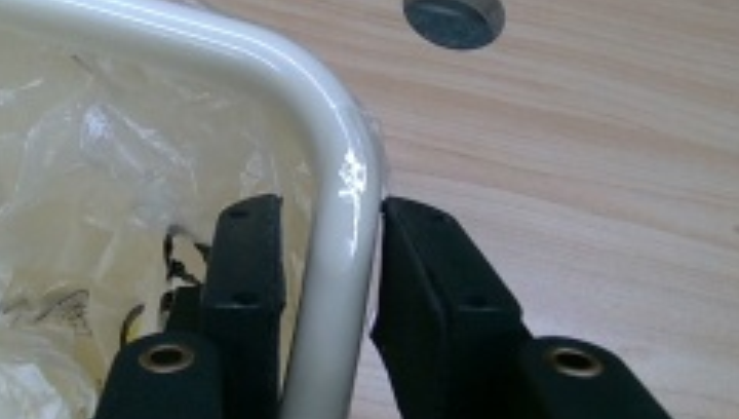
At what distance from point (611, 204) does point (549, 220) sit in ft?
0.097

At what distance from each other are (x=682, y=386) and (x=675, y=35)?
6.91 inches

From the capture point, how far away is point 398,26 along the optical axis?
32.3cm

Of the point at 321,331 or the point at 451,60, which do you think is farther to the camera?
the point at 451,60

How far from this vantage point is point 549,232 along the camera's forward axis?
11.31 inches

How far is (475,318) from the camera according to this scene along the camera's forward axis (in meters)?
0.075

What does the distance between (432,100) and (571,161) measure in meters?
0.065

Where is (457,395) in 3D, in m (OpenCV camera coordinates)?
(0.009, 0.021, 0.076)

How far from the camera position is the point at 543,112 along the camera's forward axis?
1.034ft

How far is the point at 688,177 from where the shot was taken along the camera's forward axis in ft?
1.026

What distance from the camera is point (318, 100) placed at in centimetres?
10.2

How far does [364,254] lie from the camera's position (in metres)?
0.097

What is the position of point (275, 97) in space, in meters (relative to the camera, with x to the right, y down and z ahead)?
(-0.015, -0.018, 0.104)

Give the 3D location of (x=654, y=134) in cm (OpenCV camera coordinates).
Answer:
(12.6, -3.4, 32.0)

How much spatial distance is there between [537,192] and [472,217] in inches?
1.25

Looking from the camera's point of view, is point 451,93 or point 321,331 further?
point 451,93

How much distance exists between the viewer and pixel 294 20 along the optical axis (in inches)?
12.37

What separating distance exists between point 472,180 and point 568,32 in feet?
0.333

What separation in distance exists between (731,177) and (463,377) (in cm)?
28.4

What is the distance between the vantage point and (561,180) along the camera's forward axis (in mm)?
300
